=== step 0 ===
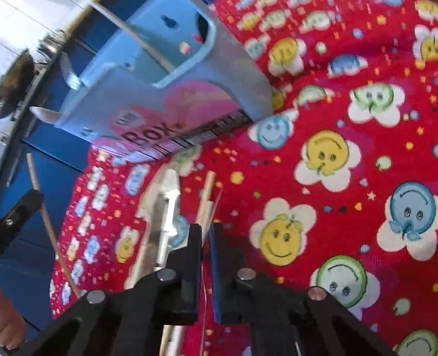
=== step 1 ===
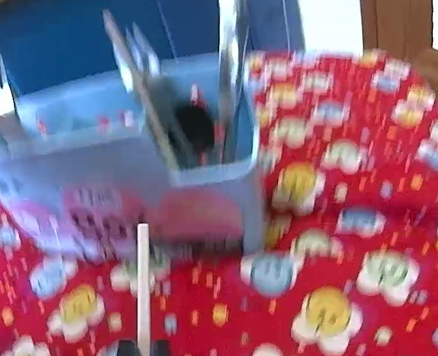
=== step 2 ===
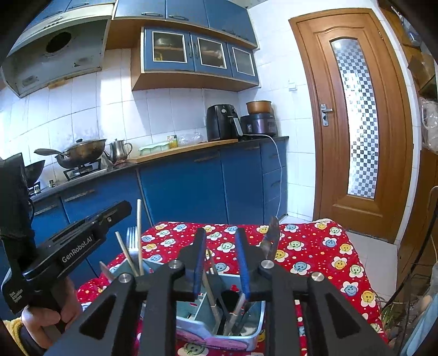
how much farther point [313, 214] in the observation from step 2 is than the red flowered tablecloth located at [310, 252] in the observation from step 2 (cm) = 106.5
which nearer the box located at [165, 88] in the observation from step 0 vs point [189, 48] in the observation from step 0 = box located at [165, 88] in the observation from step 0
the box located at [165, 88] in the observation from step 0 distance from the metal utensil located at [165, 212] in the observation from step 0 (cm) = 9.7
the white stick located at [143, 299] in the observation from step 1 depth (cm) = 12.2
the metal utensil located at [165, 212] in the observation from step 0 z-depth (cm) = 18.3
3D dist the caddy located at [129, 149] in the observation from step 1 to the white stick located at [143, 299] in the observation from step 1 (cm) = 8.0
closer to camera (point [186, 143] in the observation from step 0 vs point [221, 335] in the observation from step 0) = point [221, 335] in the observation from step 0
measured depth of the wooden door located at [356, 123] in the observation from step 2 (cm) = 85.8
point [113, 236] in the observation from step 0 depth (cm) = 23.1
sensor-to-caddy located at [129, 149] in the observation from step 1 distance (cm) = 17.3
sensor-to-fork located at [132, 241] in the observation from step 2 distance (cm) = 21.2
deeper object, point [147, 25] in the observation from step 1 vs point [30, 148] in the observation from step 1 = point [147, 25] in the observation from step 1
